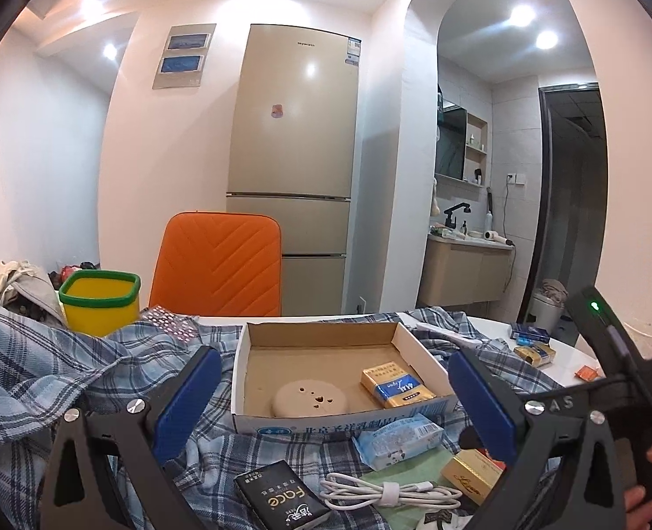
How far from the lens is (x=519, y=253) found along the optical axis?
1675 millimetres

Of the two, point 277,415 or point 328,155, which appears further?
point 328,155

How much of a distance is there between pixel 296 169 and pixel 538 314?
2.230 m

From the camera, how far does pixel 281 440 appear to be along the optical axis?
0.207 metres

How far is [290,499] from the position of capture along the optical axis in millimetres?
138

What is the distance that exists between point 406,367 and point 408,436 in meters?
0.172

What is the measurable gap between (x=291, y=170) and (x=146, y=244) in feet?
3.419

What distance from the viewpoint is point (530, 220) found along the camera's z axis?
5.151 feet

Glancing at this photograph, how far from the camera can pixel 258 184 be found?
1.013 metres

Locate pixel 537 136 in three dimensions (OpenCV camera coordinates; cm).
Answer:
(159.7, -98.9, 140.0)

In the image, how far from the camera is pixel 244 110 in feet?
3.008

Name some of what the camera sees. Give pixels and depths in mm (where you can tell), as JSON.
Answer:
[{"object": "open cardboard box", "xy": [422, 351], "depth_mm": 339}, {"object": "plaid shirt", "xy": [57, 368]}]

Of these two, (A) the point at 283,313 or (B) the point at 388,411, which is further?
(A) the point at 283,313

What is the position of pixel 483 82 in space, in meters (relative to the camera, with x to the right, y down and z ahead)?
(1.384, -1.645, 1.692)

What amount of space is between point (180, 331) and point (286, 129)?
0.900 m

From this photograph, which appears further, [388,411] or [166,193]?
[166,193]

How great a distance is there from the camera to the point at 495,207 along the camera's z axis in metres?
1.887

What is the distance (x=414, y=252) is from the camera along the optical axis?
137.5 cm
